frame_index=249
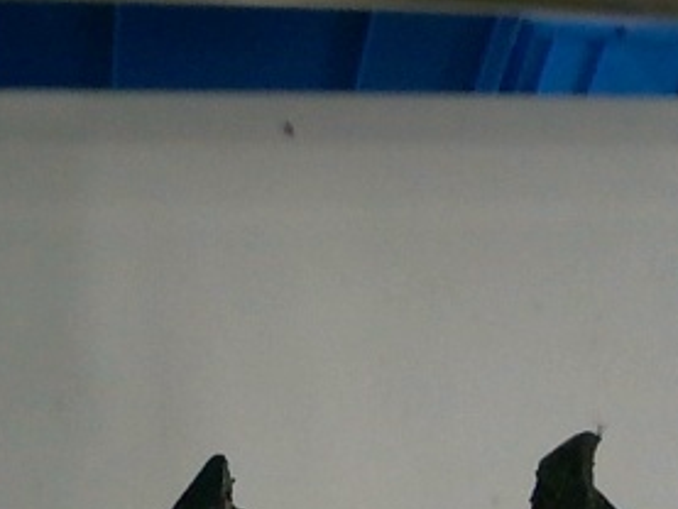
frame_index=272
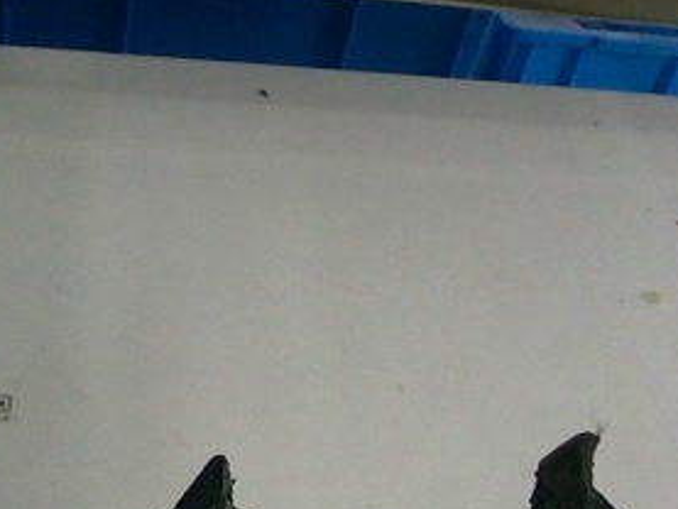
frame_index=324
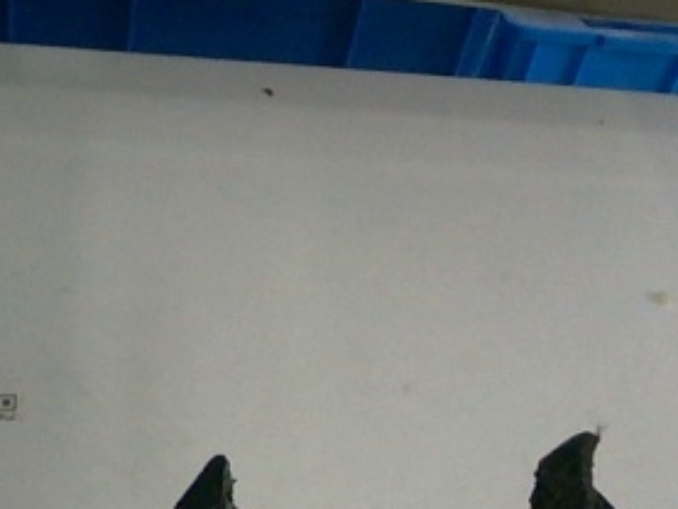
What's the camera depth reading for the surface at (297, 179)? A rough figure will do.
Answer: Roughly 496mm
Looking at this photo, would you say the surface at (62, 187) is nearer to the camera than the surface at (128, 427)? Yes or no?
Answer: No
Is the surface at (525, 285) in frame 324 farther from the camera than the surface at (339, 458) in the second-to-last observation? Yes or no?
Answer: Yes
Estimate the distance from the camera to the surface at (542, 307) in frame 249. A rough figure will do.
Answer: Roughly 406mm
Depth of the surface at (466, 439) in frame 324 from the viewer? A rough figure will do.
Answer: Roughly 420mm
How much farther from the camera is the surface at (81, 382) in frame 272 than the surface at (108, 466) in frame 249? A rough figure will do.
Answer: 73mm
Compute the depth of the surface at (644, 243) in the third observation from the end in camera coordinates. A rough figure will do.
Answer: Roughly 441mm
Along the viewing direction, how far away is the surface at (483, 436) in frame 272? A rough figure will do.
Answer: Roughly 424mm
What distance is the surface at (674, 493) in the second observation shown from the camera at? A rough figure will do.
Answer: Roughly 426mm
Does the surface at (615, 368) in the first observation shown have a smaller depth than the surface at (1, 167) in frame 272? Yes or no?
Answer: Yes
